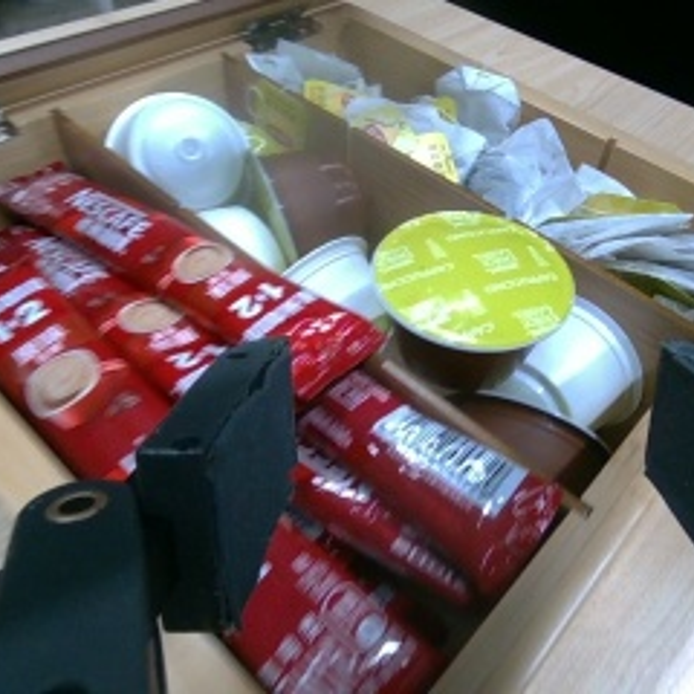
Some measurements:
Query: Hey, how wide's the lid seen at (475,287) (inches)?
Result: 2.0 in.
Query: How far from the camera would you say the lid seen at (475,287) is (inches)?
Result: 6.3 in.
